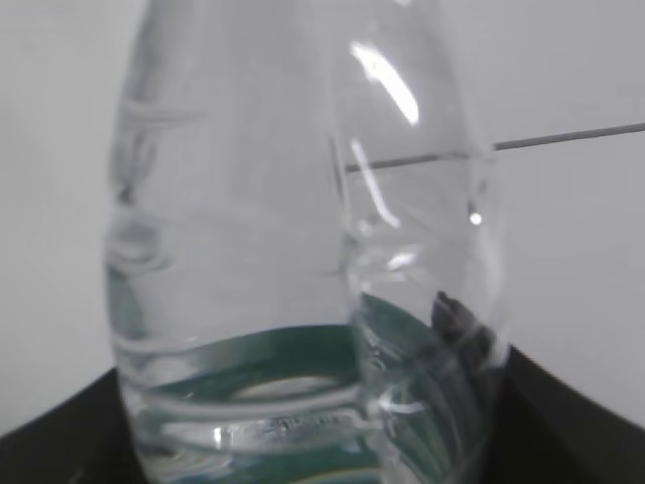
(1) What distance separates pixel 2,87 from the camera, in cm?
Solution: 24 centimeters.
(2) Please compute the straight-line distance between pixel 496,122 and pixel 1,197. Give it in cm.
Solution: 27 centimeters.
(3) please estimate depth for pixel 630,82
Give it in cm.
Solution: 29 centimeters.
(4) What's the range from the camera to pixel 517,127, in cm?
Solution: 30 centimeters.
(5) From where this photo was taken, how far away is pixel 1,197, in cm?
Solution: 23 centimeters.
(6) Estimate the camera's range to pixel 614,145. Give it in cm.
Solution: 29 centimeters.
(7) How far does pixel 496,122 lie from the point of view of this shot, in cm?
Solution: 30 centimeters.
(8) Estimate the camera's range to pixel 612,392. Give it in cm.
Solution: 28 centimeters.
